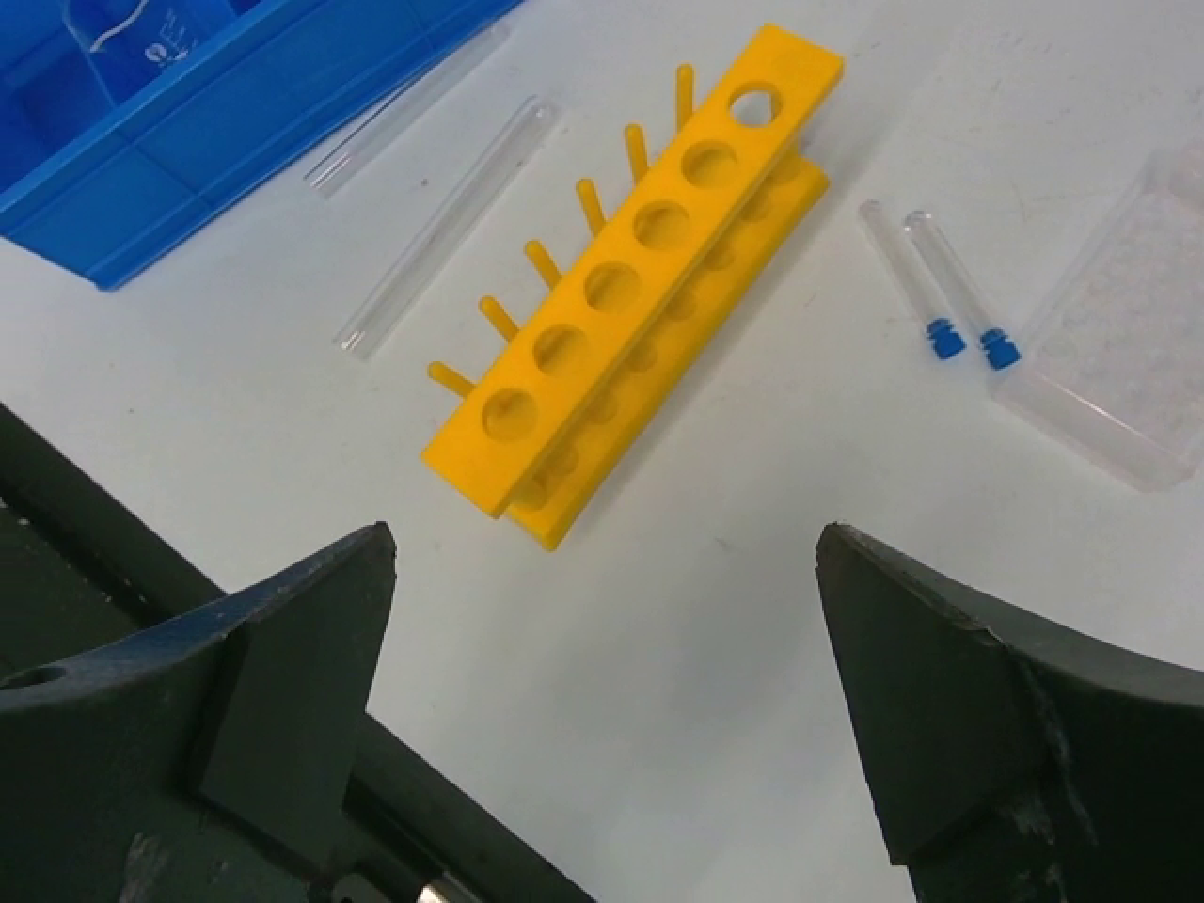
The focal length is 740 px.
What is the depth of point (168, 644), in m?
0.09
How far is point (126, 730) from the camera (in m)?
0.07
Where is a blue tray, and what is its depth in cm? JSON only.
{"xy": [119, 168], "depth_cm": 38.5}
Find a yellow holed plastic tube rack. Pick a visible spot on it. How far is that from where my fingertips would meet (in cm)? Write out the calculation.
Where the fingertips would meet: at (604, 539), depth ≈ 14.9 cm
Yellow holed plastic tube rack: at (537, 433), depth ≈ 28.0 cm
Ahead = object depth - fingertip depth = 28.0 - 14.9 = 13.1 cm
Right of the fingertips ≈ -2.7 cm
Down from the fingertips ≈ -2.5 cm
Distance = sqrt(ahead^2 + right^2 + down^2) = sqrt(13.1^2 + (-2.7)^2 + (-2.5)^2) = 13.6 cm
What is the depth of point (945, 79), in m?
0.38
